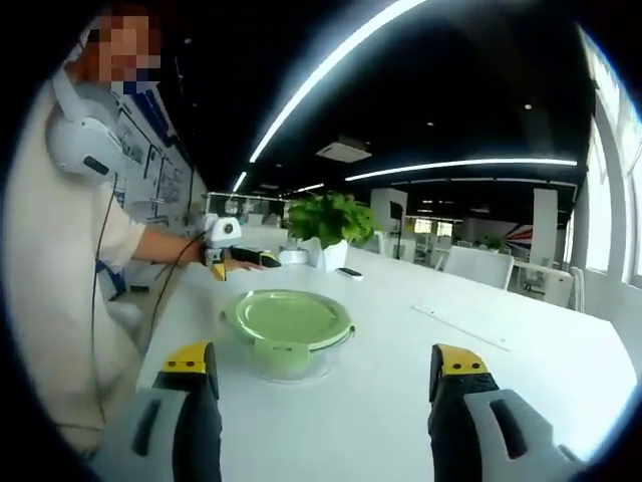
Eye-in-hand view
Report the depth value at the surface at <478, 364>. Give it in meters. 0.07
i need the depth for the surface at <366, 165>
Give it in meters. 4.97
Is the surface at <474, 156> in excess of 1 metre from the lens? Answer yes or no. yes
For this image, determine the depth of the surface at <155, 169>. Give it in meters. 2.39
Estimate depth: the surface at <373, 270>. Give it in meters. 0.96
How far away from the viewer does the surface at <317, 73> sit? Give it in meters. 1.82
